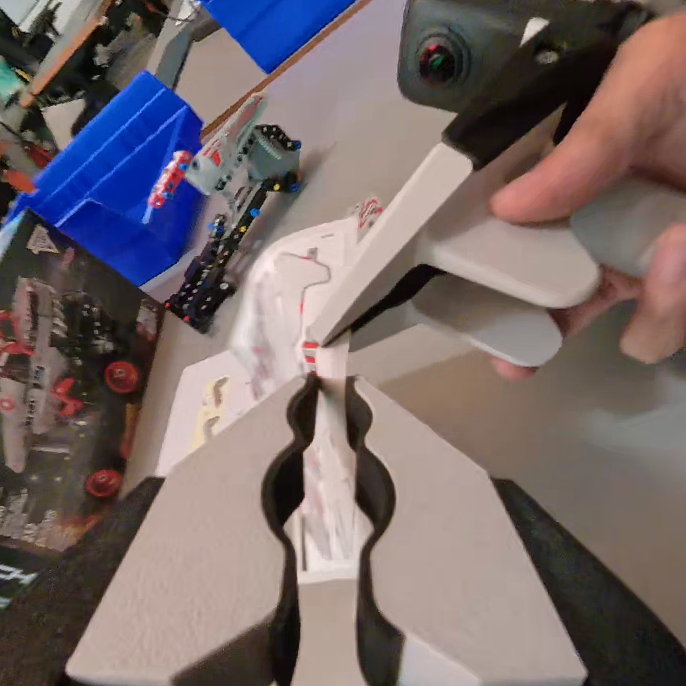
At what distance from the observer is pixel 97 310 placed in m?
0.457

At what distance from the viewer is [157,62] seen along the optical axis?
1168 millimetres

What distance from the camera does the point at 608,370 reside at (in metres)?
0.227

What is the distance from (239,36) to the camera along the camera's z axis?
66.2cm

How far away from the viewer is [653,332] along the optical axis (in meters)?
0.173

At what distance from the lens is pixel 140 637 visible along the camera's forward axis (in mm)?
62

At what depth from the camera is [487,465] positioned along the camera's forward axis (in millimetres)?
233

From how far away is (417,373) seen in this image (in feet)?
0.948
